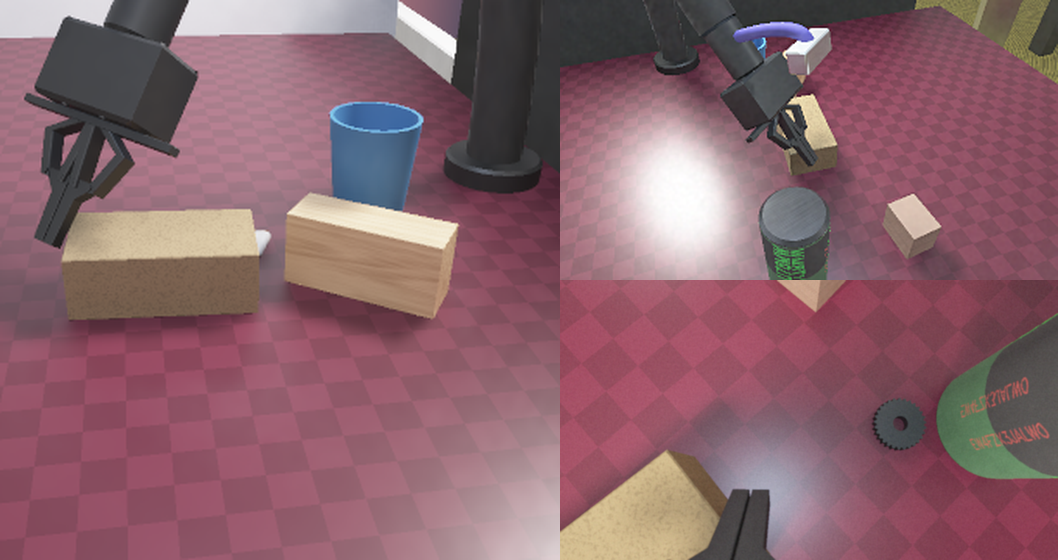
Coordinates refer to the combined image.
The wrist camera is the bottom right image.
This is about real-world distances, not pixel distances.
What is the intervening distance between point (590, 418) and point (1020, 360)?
219mm

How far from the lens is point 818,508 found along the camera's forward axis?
0.20 metres

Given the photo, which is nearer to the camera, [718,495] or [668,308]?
[718,495]

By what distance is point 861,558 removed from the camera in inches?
7.60

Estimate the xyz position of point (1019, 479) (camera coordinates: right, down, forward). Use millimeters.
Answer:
(125, 35, 205)

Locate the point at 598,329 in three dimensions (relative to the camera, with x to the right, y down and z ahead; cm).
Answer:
(-12.7, -5.5, 20.9)

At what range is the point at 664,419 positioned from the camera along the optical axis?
202mm

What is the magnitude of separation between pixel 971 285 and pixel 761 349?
14.3 cm

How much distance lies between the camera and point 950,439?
0.19 m

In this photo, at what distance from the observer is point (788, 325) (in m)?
0.21

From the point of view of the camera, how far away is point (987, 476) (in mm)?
194

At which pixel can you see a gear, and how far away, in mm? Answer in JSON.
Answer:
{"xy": [909, 421], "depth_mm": 200}

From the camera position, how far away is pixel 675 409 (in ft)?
0.67

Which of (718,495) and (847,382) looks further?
(847,382)

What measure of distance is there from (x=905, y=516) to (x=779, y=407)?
9.7cm

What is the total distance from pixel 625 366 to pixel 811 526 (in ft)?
0.47

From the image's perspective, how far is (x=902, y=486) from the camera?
201 mm
